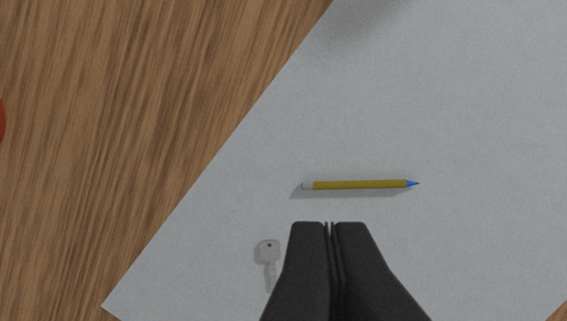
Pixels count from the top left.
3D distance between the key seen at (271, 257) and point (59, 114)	23.1 cm.
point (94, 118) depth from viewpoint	43.9 cm.
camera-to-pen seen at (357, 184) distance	43.4 cm.
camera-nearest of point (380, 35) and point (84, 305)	Point (380, 35).
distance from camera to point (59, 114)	43.9 cm.
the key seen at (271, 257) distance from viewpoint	45.7 cm.
